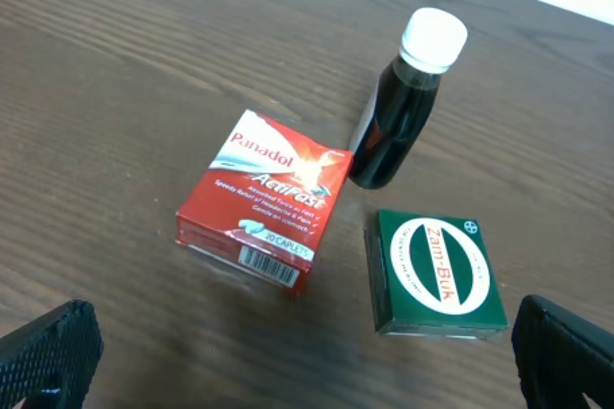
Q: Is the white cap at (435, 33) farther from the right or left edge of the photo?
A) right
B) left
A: B) left
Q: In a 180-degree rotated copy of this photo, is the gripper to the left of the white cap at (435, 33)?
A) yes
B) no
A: B) no
